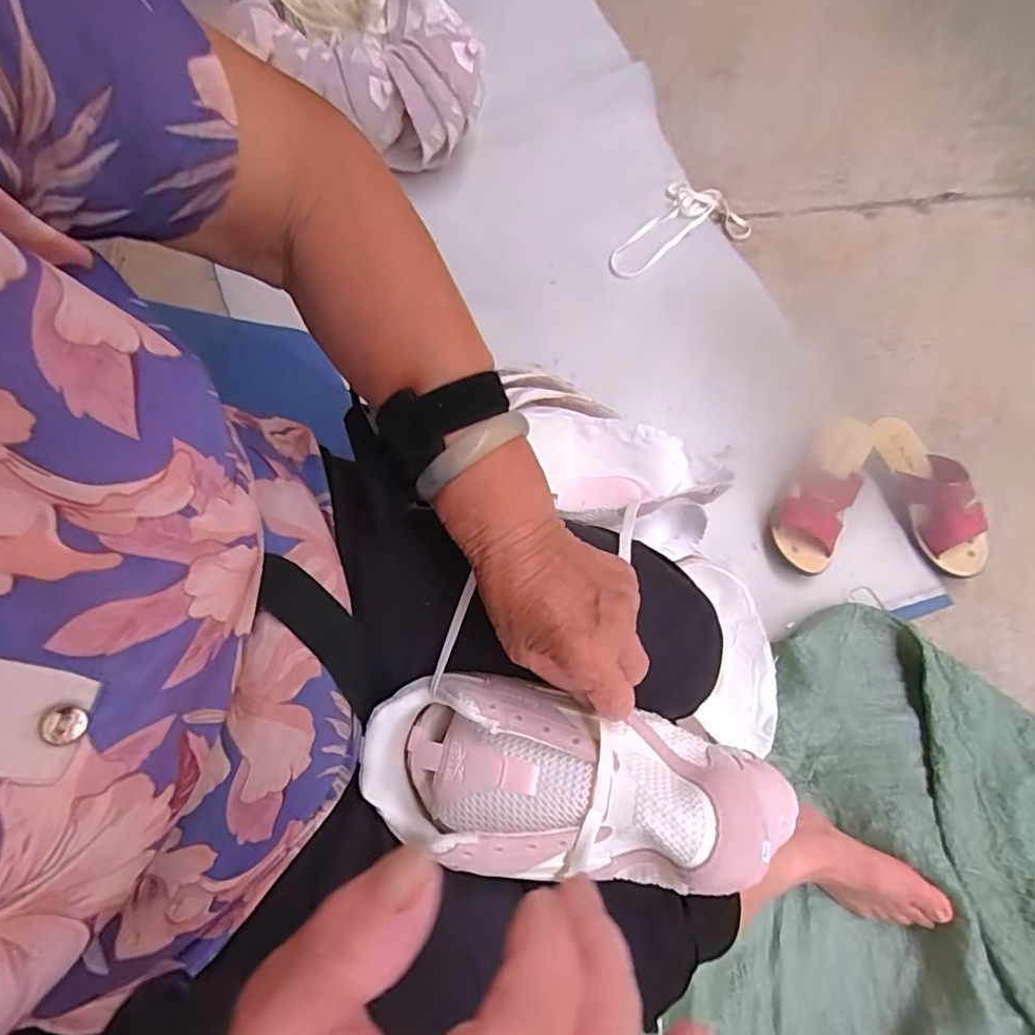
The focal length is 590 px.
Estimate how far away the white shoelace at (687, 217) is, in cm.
98.1
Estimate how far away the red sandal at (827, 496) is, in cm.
79.4
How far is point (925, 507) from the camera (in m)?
0.75
